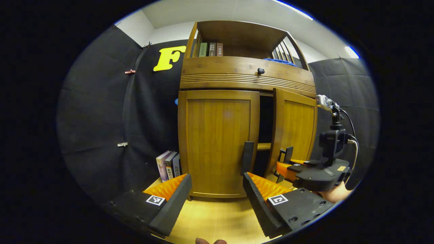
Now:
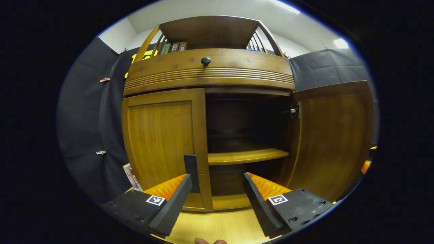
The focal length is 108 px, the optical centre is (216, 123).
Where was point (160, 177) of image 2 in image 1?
[213, 165]
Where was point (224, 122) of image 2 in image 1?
hidden
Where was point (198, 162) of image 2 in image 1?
[252, 149]
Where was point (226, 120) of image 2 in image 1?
hidden
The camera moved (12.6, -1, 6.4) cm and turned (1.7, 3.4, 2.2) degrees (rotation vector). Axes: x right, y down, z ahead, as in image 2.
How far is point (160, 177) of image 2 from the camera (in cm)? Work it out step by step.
In image 1: (213, 165)
Lens distortion: too large to triangulate
Estimated depth: about 22.1 cm
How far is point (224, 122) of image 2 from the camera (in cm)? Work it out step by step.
In image 1: hidden, so can't triangulate
Estimated depth: about 57.8 cm
